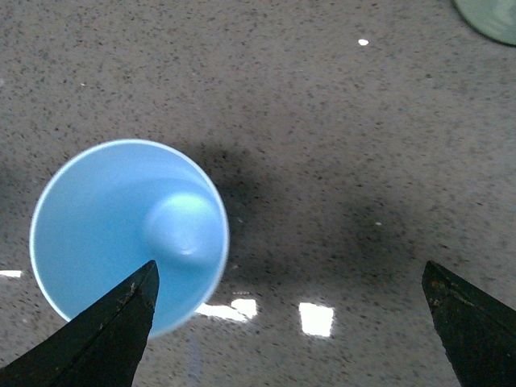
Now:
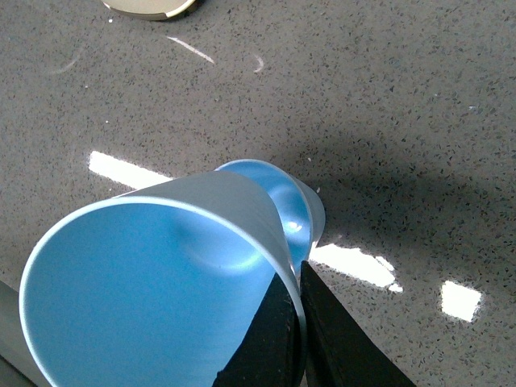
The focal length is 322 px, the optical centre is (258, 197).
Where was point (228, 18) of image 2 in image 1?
out of view
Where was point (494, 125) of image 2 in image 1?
[130, 108]
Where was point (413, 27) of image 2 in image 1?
[56, 21]
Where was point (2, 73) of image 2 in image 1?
out of view
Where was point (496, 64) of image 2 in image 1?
[126, 55]
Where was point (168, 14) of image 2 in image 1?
out of view
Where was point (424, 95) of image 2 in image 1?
[70, 84]
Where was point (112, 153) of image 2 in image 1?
out of view
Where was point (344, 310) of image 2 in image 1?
on the gripper
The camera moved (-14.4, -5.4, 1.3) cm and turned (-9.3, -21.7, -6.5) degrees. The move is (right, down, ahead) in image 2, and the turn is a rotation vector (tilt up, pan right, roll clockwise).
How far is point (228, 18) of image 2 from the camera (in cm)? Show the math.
In image 1: out of view, so can't triangulate
Depth by eye ≈ 27.6 cm
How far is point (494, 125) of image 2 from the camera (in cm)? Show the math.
In image 1: (130, 108)
Lens distortion: small
Corrected for the turn = (130, 108) rotated by (9.3, 21.7, 6.5) degrees = (268, 49)
Disparity in x = 268 − 494 = -226 px
Pixels from centre = 268 − 258 = 10 px
Depth = (focal length × move right − pixels from centre × move ahead) / disparity = (322 × (-14.4) − 10 × 1.3) / (-226) = (-4636.8 − 13) / (-226) = -4649.8 / (-226) = 20.6 cm
